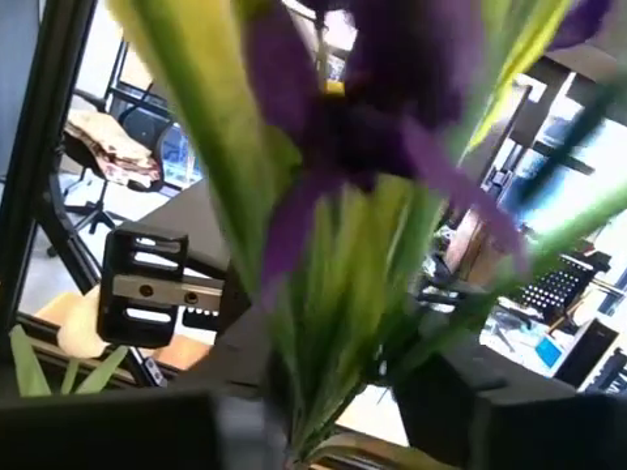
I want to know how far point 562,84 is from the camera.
about 320.4 cm
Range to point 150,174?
about 226.4 cm
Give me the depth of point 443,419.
about 7.1 cm
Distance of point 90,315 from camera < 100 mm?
no
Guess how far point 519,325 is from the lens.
about 353.1 cm
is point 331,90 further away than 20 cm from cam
no
